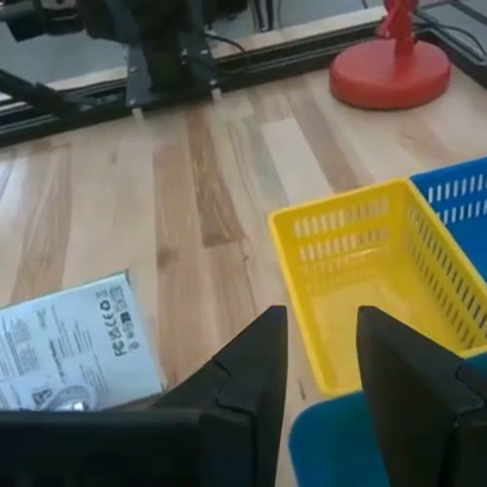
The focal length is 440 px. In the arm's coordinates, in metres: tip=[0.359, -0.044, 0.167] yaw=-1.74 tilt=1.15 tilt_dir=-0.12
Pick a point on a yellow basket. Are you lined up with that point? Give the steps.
Yellow basket: at (368, 250)
Where the gripper would land if it went straight down: below the image
Error right in the image ~ 0.042 m
Error up in the image ~ 0.190 m
Image right, in the arm's axes = (cos(yaw), sin(yaw)) = (cos(-1.74), sin(-1.74)) = (-0.168, -0.986)
Image up, in the arm's axes = (-sin(yaw), cos(yaw)) = (0.986, -0.168)
Move = error right * image right + error up * image up = 0.042 * (-0.168, -0.986) + 0.190 * (0.986, -0.168) = (0.180, -0.073) m
Goal = tip + move = (0.359, -0.044) + (0.180, -0.073) = (0.539, -0.117) m
Length of the move = sqrt(0.180**2 + (-0.073)**2) = 0.194 m
Lined up (within 0.02 m)? 0.194 >= 0.02, so no
